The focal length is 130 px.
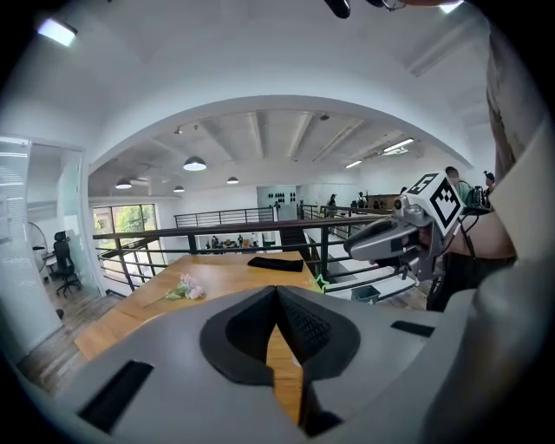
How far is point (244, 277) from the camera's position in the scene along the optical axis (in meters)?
0.688

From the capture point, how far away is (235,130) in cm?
359.5

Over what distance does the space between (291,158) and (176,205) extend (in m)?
6.662

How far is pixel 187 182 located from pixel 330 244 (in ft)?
23.959

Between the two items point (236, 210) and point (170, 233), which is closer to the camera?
point (170, 233)

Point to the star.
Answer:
[321, 284]

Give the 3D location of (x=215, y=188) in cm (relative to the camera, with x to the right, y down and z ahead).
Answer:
(-309.1, -174.8, 629.1)

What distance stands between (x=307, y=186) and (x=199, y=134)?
17.108 ft

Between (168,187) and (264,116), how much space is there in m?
5.544

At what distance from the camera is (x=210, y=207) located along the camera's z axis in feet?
21.254

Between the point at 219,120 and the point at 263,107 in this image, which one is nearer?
the point at 263,107

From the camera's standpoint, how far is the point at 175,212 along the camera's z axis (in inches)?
247.16

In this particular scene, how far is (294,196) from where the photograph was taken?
6754mm

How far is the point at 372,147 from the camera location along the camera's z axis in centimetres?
406.0

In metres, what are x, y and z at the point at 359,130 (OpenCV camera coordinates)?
(2.665, -2.926, 3.225)

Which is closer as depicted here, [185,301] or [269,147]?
[185,301]

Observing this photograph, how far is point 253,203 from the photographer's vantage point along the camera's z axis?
668.2 cm

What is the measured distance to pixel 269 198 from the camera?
677.0cm
